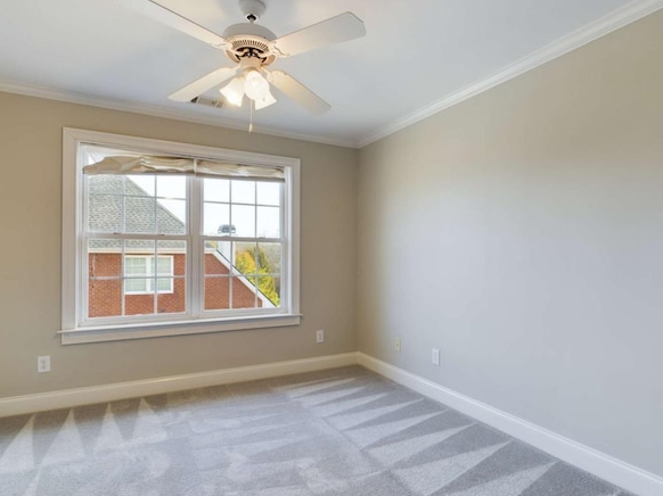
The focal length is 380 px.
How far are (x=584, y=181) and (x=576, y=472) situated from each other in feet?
5.27

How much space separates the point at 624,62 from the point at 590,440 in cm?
203

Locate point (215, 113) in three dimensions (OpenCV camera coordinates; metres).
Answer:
(-1.01, -1.18, 3.36)

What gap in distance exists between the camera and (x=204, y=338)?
3.43m

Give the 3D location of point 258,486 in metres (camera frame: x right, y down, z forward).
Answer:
(-0.38, 1.22, 1.93)

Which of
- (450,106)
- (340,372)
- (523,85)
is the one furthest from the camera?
(340,372)

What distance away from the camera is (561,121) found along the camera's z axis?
2.27 meters

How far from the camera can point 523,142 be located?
249 cm

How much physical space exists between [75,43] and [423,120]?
2530mm

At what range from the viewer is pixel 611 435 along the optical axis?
2000mm

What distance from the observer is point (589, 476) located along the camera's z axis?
204cm

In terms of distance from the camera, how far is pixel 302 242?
3893mm

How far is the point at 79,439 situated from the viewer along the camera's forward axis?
2397 mm

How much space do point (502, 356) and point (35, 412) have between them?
11.1 feet

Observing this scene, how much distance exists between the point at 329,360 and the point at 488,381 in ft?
5.67

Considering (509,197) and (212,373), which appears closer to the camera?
(509,197)

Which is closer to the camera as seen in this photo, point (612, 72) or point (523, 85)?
point (612, 72)

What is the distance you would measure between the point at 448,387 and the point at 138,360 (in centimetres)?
255

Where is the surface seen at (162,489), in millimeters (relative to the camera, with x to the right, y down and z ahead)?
(-851, 1218, 1898)

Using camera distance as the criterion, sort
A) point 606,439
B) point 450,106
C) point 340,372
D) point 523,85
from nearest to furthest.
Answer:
point 606,439, point 523,85, point 450,106, point 340,372

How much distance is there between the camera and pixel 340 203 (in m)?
4.11

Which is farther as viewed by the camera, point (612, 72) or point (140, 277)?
point (140, 277)

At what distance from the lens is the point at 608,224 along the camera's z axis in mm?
2028
